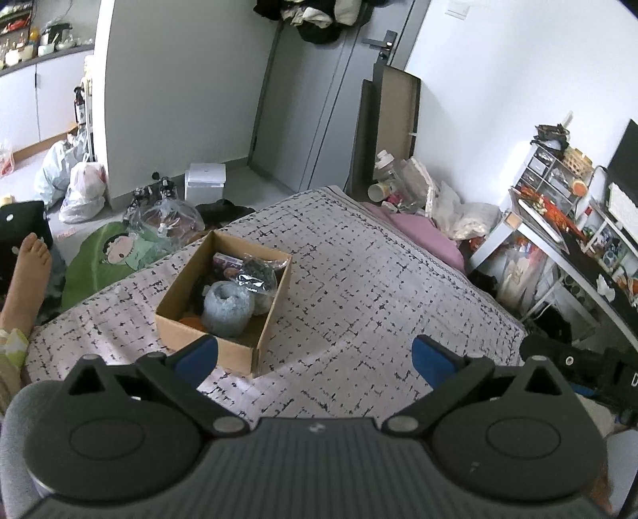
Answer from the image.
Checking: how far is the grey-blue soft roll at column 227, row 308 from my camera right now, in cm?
around 41.8 cm
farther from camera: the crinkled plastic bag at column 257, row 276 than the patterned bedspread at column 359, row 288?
no
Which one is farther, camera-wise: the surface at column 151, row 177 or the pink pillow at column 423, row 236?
the surface at column 151, row 177
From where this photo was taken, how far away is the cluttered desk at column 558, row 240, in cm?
around 58.0 cm
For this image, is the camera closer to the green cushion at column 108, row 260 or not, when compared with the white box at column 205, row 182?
yes
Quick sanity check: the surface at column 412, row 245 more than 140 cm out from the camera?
no
